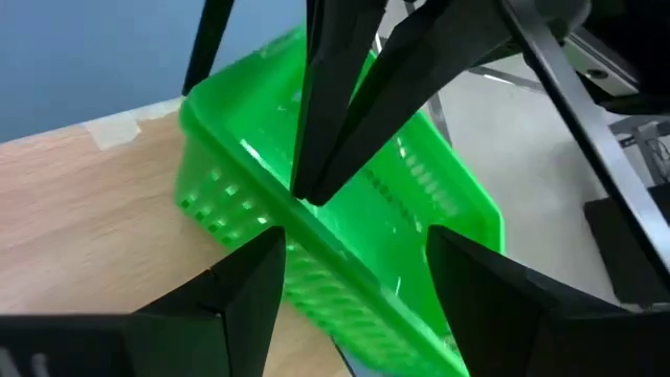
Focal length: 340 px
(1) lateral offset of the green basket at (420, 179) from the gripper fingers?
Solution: Right: 1.9 inches
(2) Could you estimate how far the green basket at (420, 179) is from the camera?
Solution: 9.1 inches
